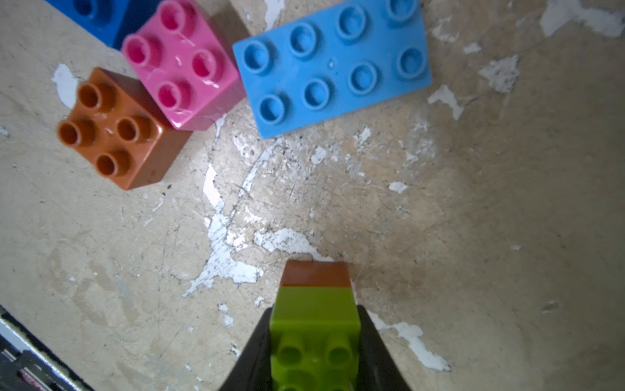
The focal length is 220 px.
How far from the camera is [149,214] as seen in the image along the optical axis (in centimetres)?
11.3

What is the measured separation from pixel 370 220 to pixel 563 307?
10.9 centimetres

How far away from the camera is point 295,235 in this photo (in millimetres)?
111

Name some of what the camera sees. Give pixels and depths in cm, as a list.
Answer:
- orange brick [111,126]: 8.5 cm
- dark-blue brick [98,17]: 7.5 cm
- pink brick [183,64]: 7.9 cm
- table [473,202]: 10.3 cm
- lime brick [314,330]: 7.7 cm
- long light-blue brick [332,68]: 7.8 cm

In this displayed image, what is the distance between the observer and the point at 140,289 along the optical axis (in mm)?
123

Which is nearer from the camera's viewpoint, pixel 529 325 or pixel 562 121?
pixel 562 121

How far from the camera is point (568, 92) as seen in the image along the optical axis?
0.298 feet

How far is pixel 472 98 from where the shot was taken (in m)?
0.093

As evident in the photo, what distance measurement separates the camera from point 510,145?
9.7 cm

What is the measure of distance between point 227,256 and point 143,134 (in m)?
0.064

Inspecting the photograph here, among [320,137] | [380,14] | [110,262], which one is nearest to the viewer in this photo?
[380,14]

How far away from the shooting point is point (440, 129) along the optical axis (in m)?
0.097

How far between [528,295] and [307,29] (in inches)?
6.06

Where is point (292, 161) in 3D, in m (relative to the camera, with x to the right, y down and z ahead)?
(-0.009, -0.014, 0.103)

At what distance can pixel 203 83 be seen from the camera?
0.081 metres

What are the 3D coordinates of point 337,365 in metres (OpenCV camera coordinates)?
(0.009, 0.055, 0.076)

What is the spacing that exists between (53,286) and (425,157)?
212 millimetres

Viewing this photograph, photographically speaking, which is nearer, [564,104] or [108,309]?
[564,104]
